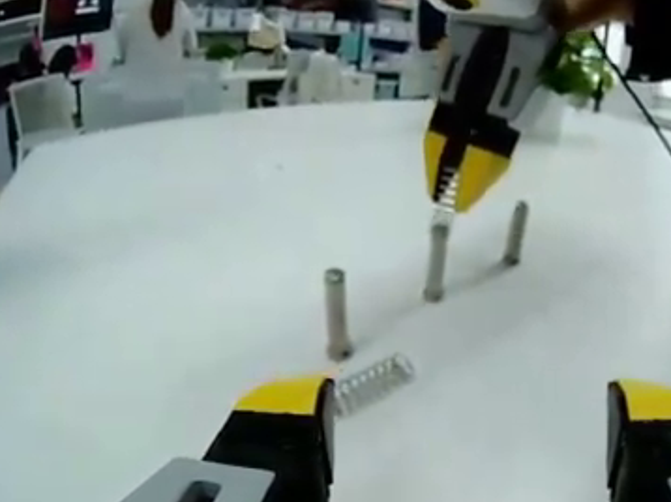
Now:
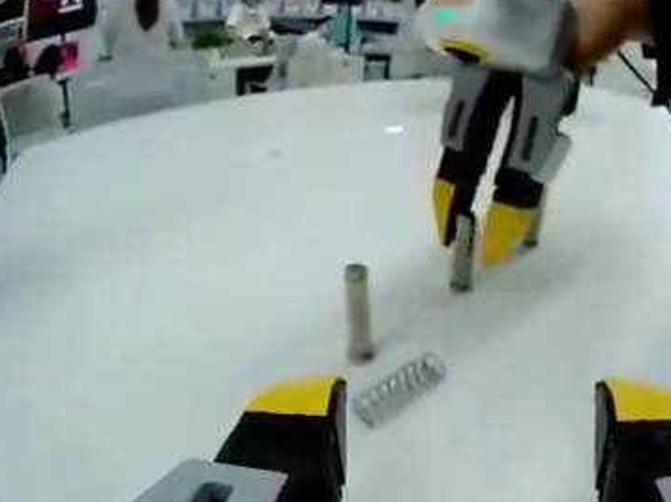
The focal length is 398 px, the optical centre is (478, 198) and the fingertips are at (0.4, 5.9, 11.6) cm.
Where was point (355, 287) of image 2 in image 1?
[333, 289]
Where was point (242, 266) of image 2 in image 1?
[239, 270]
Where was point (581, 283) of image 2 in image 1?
[557, 298]
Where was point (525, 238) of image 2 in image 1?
[506, 254]
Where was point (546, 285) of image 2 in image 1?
[521, 298]
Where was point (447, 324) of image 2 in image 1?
[421, 329]
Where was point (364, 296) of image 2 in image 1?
[342, 298]
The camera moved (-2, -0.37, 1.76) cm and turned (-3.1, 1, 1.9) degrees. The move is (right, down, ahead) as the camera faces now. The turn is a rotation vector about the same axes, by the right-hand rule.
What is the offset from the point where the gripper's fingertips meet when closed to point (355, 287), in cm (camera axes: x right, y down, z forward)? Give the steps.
Match in image 1: (333, 289)
Lens distortion: too large to triangulate
Depth by eye ≈ 17.9 cm
Right of the camera ≈ -5.9 cm
Down from the camera ≈ 4.2 cm
Offset = (right, down, depth) − fingertips = (-5.9, 4.2, 17.9) − (0.4, 5.9, 11.6) = (-6.3, -1.7, 6.3) cm
Between the fingers? no
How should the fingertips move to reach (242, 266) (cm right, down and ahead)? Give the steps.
Match in image 1: (239, 270)
Lens distortion: too large to triangulate
Depth by eye ≈ 26.4 cm
Right of the camera ≈ -18.1 cm
Down from the camera ≈ 5.3 cm
Offset = (right, down, depth) − fingertips = (-18.1, 5.3, 26.4) − (0.4, 5.9, 11.6) = (-18.5, -0.6, 14.8) cm
Between the fingers? no
